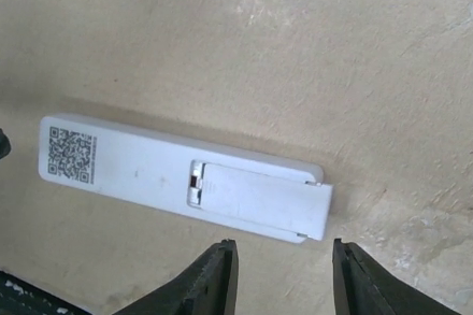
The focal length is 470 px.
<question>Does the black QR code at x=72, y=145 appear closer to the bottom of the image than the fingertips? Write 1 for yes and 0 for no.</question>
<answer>0</answer>
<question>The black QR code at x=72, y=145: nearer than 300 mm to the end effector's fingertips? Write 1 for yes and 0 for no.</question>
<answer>1</answer>
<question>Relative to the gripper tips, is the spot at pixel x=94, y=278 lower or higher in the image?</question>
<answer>lower</answer>
